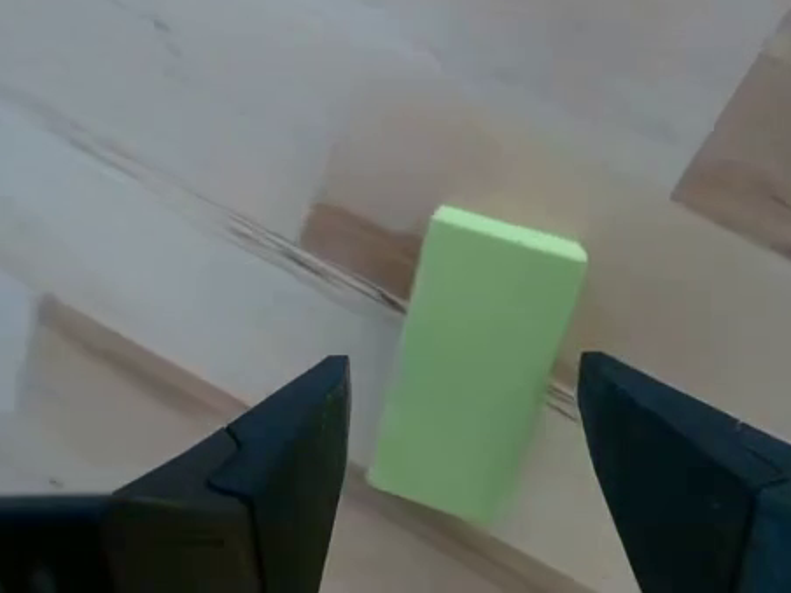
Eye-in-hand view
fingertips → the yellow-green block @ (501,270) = 2.1 cm.
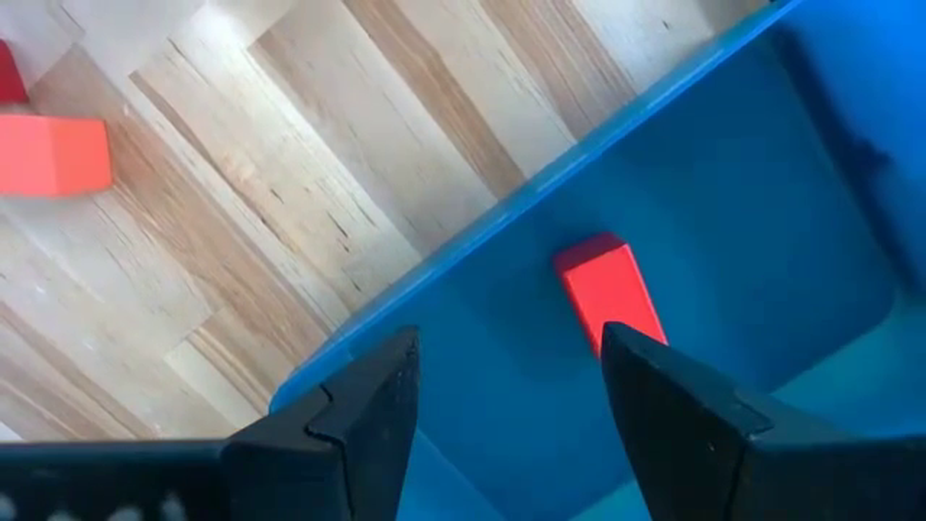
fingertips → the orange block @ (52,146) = 19.1 cm.
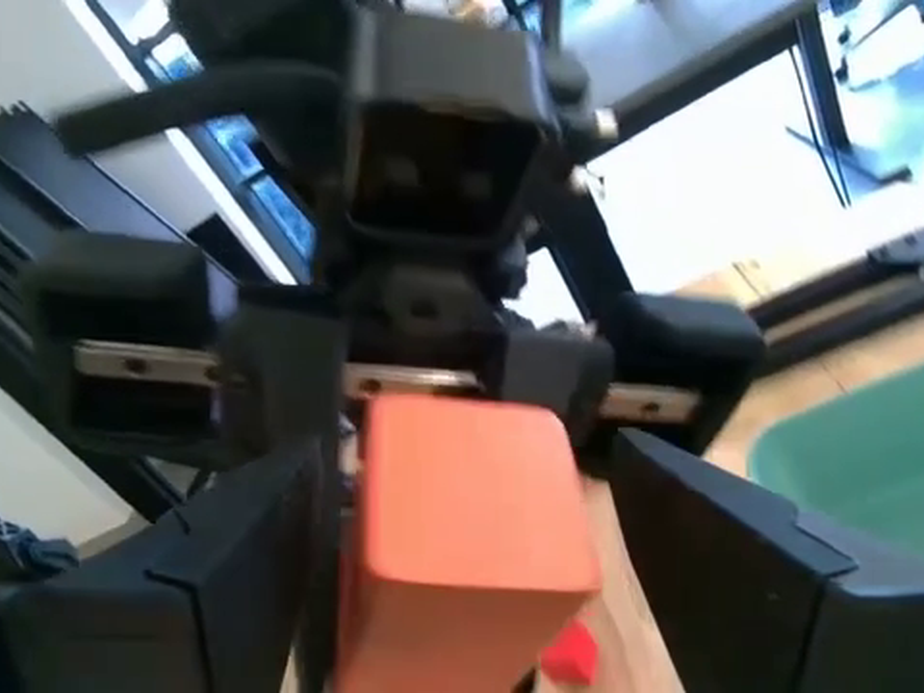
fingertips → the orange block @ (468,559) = 2.2 cm.
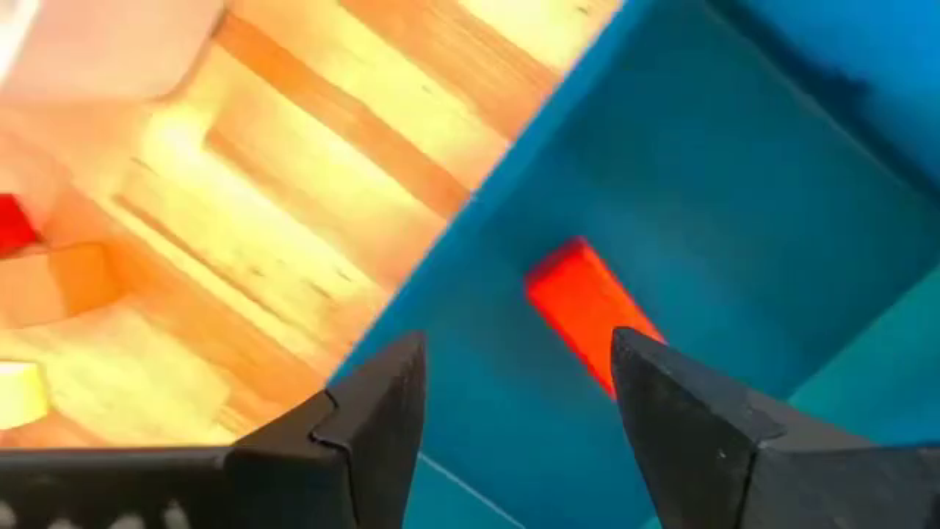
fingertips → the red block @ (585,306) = 8.3 cm.
